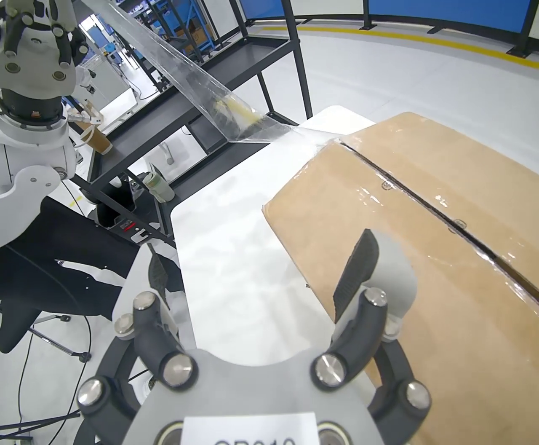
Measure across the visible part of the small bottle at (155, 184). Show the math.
True size: about 14.2 cm
Edge pixels: (147, 174), (169, 201)
Size in the image = sqrt((169 - 147)^2 + (201 - 174)^2) = 35 px
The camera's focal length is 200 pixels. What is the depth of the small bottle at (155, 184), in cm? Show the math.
Distance = focal length * true size / size in the image = 200 * 14.2 / 35 = 81.1 cm
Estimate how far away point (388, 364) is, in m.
0.075
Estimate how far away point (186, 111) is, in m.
0.571
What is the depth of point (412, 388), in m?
0.066
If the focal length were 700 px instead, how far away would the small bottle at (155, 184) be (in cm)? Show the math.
Distance = focal length * true size / size in the image = 700 * 14.2 / 35 = 284.0 cm
